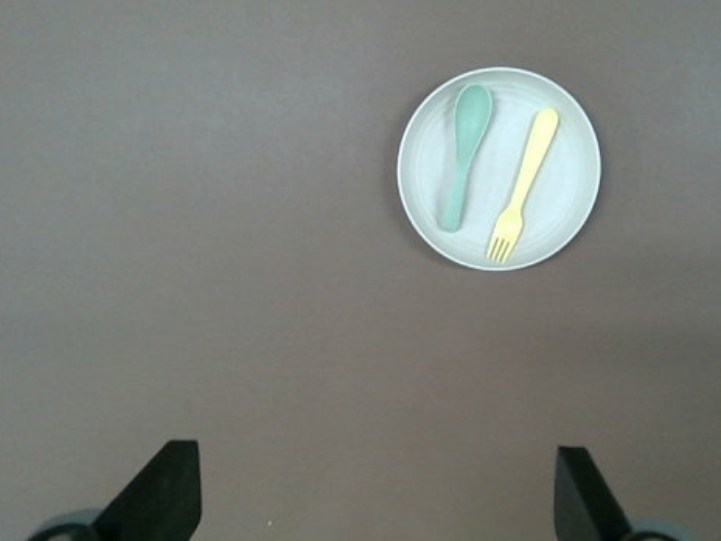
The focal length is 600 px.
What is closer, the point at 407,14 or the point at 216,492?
the point at 407,14

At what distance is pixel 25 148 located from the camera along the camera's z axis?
0.68 metres

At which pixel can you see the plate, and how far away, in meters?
(577, 167), 0.584 meters

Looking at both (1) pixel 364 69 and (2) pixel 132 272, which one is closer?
(1) pixel 364 69

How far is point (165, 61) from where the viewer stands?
0.64 metres

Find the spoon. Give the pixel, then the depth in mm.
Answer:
[465,154], 591 mm

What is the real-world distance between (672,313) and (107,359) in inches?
24.22

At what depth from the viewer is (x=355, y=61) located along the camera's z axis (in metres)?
0.61

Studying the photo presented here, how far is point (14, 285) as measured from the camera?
706 mm

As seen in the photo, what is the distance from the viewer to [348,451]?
67.6 cm

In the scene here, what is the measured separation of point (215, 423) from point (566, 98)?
513mm

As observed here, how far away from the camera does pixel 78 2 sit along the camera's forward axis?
2.110 ft

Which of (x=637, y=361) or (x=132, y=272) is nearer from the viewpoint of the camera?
(x=637, y=361)

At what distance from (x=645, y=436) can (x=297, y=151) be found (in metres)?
0.48

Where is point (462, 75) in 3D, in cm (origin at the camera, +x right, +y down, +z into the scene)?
(10.0, -19.2, 58.1)

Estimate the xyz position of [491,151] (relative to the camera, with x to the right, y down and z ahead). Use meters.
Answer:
(0.134, -0.121, 0.601)

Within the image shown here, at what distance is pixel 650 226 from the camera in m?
0.59

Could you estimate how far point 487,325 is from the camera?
2.069 ft

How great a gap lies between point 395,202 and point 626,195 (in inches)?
9.33

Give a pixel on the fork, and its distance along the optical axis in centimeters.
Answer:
(524,182), 59.4 centimeters
